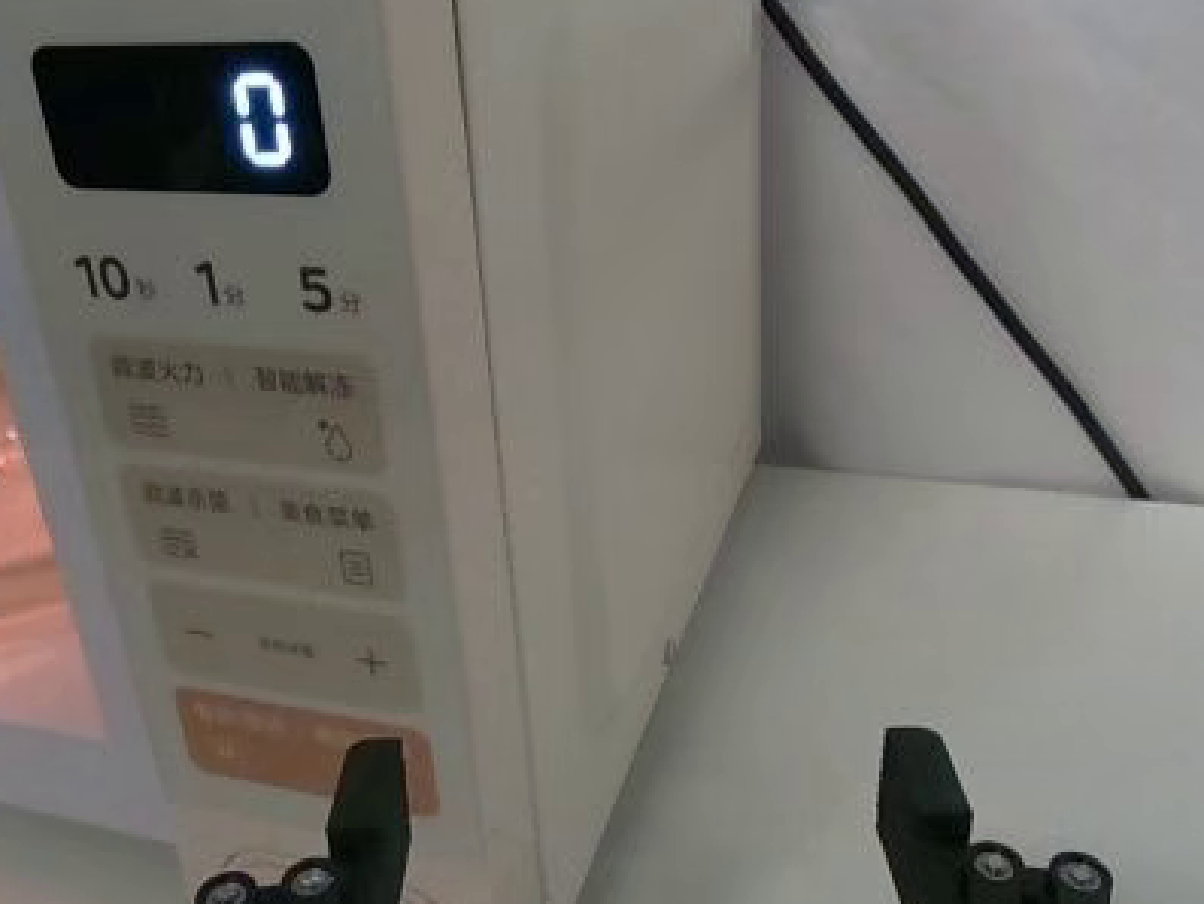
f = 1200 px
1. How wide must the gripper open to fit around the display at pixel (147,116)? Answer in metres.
0.023 m.
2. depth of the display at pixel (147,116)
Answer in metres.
0.193 m.
